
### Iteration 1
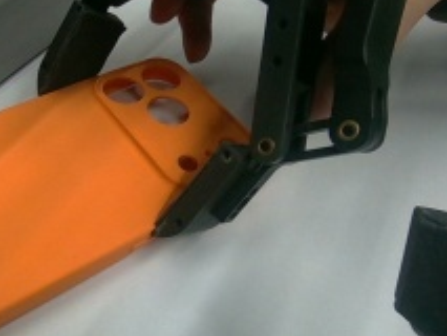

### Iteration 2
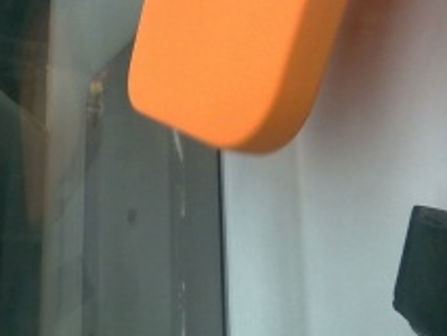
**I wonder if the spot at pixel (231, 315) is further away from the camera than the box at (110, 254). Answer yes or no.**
no

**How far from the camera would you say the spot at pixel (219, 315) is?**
7.3in

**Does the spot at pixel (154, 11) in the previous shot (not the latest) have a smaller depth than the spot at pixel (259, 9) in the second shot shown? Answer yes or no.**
no

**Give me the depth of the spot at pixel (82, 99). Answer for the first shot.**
7.0in

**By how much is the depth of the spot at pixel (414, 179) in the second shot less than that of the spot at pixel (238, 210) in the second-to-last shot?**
0.8in

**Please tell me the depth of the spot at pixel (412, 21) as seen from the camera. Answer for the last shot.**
5.5in

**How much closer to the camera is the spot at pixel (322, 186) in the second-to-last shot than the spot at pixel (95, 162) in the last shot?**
4.3in

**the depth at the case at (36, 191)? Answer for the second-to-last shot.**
5.8in

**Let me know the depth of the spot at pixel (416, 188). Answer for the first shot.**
8.5in

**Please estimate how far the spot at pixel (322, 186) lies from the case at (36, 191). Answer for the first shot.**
4.6in

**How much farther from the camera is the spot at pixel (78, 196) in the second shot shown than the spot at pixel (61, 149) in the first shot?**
6.7in

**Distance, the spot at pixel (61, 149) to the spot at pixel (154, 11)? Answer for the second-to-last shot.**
2.9in

